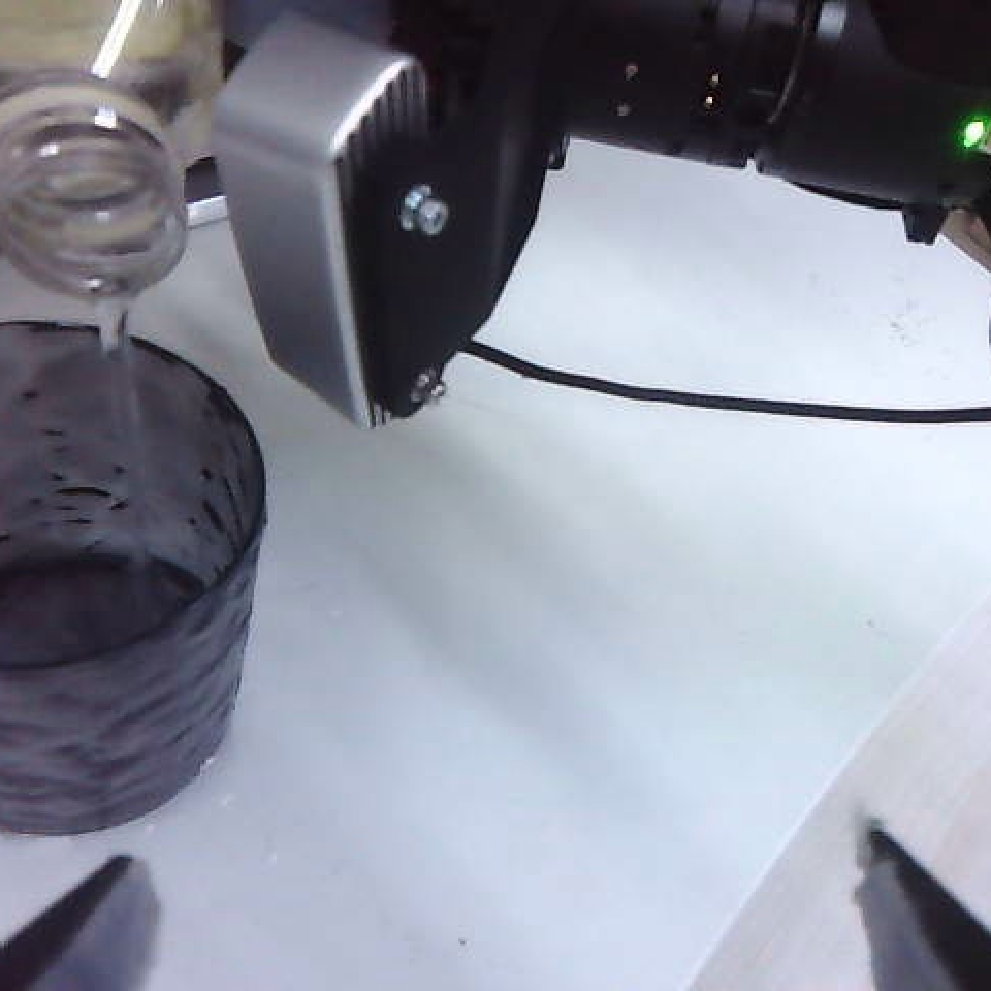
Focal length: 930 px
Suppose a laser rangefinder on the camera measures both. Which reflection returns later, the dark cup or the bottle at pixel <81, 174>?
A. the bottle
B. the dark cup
B. the dark cup
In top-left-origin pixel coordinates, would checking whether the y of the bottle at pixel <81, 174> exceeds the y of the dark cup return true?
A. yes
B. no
B. no
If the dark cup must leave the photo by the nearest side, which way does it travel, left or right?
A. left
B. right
A. left
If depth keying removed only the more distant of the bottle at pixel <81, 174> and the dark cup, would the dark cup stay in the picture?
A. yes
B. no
B. no
